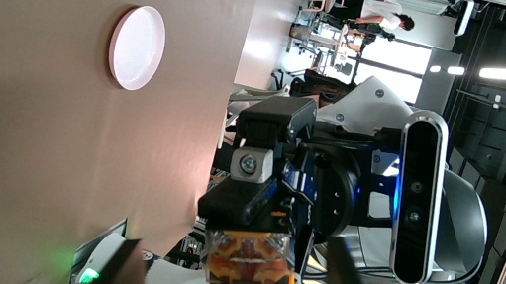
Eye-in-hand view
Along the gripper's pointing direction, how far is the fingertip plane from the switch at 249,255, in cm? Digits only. 2.6
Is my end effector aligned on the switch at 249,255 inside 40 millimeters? Yes.
